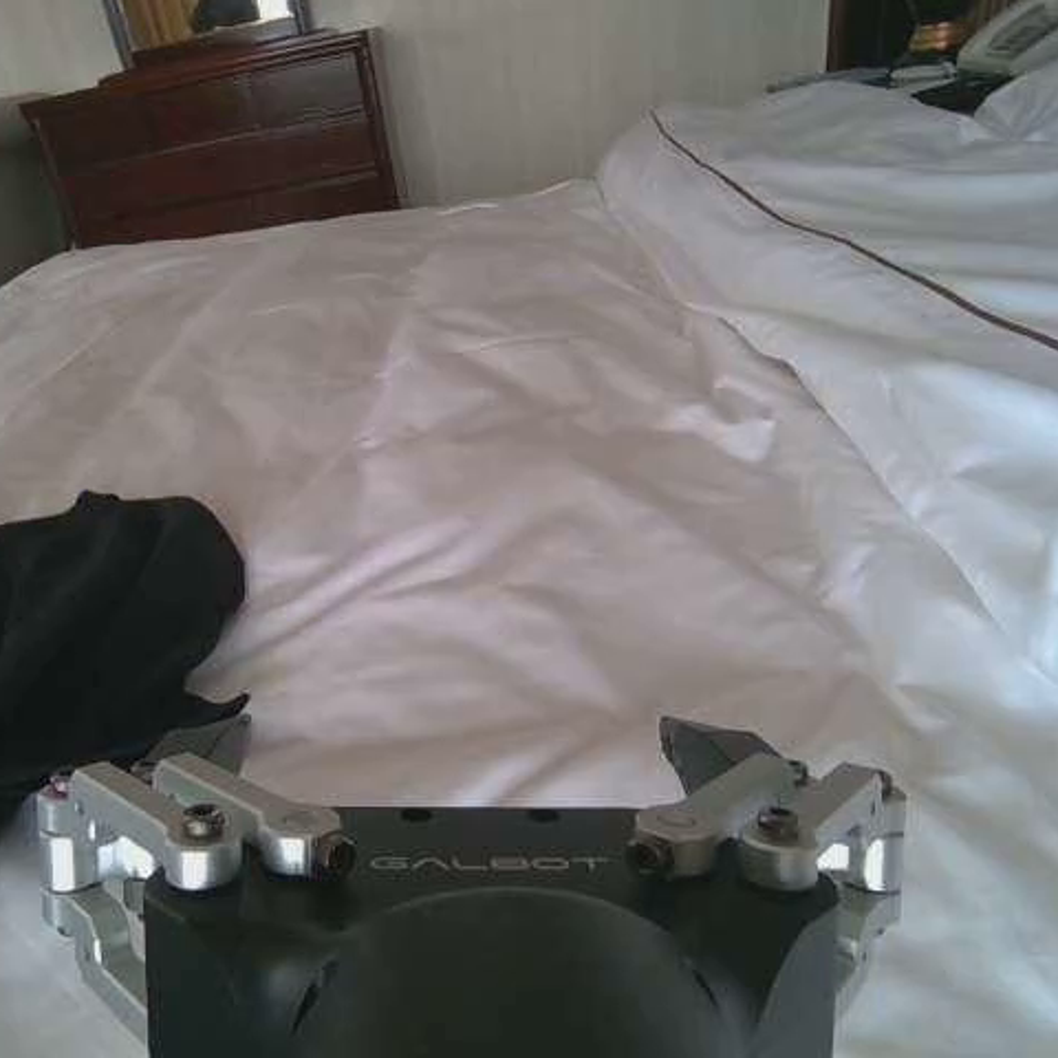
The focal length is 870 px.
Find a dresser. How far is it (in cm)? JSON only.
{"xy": [214, 137], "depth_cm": 280.9}
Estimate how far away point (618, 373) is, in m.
0.708
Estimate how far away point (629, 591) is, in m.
0.477
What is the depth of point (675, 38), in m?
3.010
